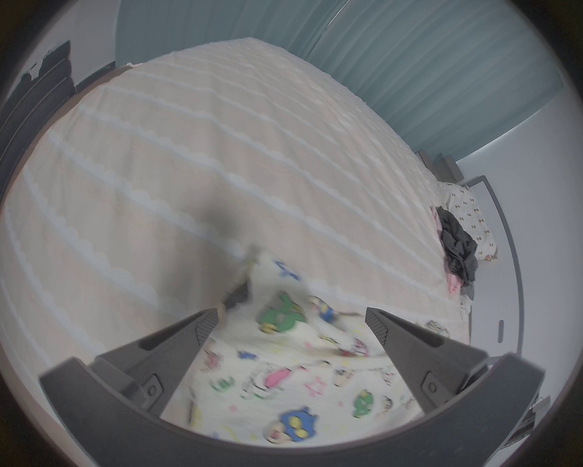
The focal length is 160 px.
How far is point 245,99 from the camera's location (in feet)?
0.801

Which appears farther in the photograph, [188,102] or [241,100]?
[241,100]

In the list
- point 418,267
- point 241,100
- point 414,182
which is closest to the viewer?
point 241,100

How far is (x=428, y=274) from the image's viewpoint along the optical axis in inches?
14.38

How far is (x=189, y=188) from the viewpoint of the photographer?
15.2cm

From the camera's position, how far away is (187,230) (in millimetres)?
139

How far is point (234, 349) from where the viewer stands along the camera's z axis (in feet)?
0.398

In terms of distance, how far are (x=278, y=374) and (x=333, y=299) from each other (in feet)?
0.362

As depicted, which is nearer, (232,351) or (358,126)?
(232,351)

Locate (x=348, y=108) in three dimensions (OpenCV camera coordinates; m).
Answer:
(0.221, -0.483, 0.488)

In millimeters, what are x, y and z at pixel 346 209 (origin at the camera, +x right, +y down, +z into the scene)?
(95, -42, 261)

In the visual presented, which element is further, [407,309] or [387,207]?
[387,207]

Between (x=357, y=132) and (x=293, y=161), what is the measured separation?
335 mm

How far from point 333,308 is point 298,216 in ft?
0.424

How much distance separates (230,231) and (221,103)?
0.238m

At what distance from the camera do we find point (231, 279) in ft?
0.479

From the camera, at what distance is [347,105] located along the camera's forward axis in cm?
50.3

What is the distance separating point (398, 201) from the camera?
39.2 cm

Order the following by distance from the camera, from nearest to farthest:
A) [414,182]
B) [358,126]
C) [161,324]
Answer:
1. [161,324]
2. [358,126]
3. [414,182]

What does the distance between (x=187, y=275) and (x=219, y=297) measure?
3.7 cm

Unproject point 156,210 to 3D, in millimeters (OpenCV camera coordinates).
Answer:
(-136, -23, 129)

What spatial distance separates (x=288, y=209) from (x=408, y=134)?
1551 millimetres

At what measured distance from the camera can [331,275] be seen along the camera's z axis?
0.203 m
